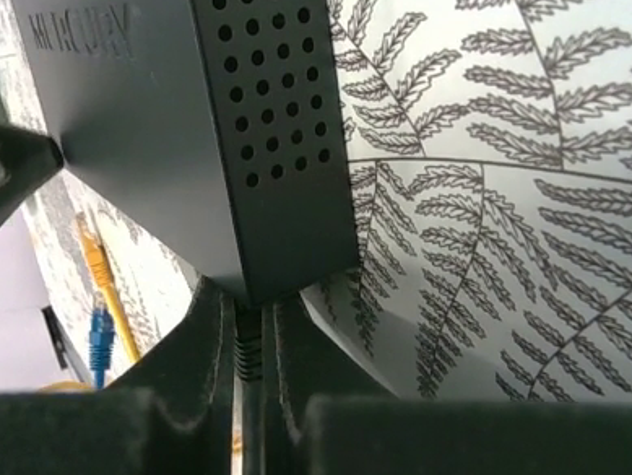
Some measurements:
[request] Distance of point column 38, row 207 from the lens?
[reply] Around 55.0 centimeters.
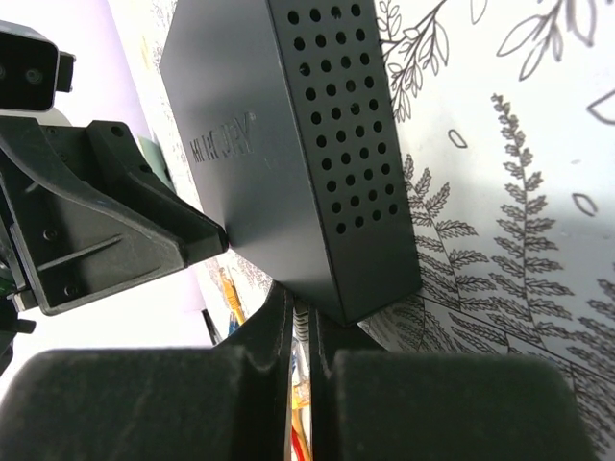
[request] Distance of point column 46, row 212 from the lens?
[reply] Around 18.6 centimeters.
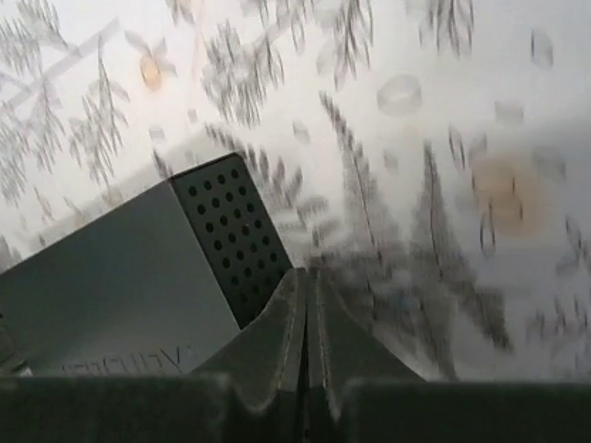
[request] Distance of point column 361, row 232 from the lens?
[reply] Around 13.9 centimeters.
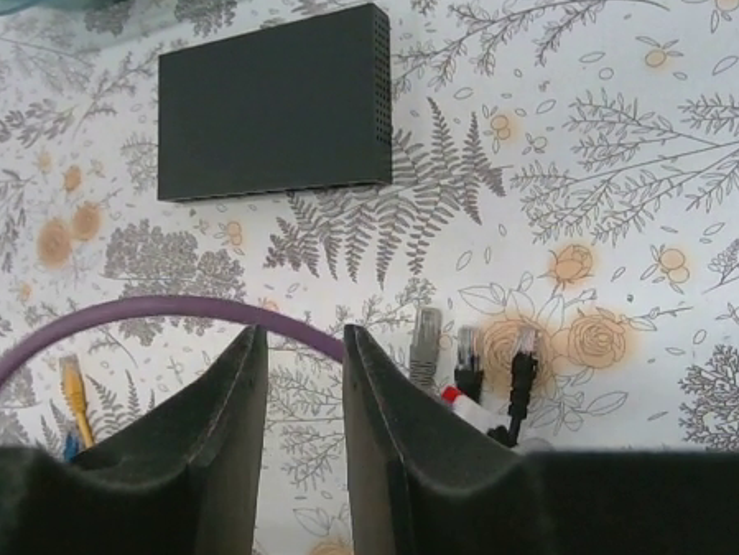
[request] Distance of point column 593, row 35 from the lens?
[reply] Around 33.3 centimeters.
